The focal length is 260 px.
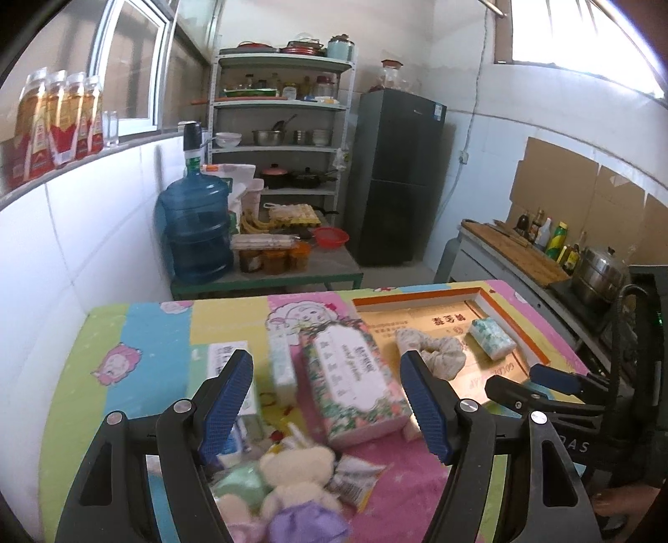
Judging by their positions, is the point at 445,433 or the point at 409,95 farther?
the point at 409,95

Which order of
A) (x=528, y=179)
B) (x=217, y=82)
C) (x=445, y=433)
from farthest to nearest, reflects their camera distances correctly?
(x=217, y=82)
(x=528, y=179)
(x=445, y=433)

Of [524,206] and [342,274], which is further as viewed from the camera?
[524,206]

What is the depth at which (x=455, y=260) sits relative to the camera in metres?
1.311

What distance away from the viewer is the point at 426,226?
7.270 feet

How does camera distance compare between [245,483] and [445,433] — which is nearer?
[445,433]

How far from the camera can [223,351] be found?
9.54 inches

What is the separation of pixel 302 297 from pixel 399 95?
1757 mm

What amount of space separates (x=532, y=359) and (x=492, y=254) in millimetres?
826

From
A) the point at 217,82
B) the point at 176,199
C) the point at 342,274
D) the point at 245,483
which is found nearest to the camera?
the point at 245,483

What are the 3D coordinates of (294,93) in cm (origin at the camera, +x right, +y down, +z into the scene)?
(-27.2, -151.3, 159.9)

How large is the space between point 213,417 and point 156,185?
0.943 meters

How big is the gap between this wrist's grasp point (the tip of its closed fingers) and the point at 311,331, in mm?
173

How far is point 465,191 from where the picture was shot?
1762mm

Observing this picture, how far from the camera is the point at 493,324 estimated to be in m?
0.366

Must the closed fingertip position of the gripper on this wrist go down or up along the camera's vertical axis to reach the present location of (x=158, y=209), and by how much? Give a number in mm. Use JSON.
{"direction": "up", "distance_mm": 303}

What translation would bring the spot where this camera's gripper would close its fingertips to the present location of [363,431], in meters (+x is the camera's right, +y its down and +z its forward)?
(0.031, 0.099, 0.079)

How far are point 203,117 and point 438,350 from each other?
203.7cm

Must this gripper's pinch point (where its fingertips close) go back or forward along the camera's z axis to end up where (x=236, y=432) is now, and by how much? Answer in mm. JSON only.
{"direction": "forward", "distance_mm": 53}

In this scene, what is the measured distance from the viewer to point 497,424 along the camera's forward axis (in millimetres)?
67

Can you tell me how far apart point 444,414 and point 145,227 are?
0.873m

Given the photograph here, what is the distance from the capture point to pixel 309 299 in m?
0.441

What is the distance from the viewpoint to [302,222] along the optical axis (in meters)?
1.399

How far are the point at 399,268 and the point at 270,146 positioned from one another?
58.70 inches

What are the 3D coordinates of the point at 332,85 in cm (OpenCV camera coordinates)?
(2.4, -166.1, 166.1)

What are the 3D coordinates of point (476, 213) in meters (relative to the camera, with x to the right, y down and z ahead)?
(1.123, -0.557, 1.687)

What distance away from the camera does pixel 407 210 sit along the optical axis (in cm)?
201.1
